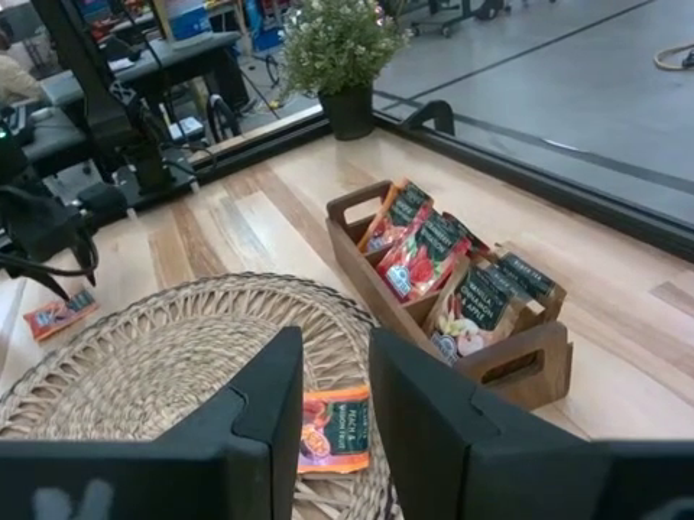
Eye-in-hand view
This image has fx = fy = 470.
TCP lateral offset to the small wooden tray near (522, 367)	Right: 5.1 in.
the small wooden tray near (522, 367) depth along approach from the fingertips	5.7 in.
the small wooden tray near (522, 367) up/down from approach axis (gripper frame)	Down: 4.0 in.
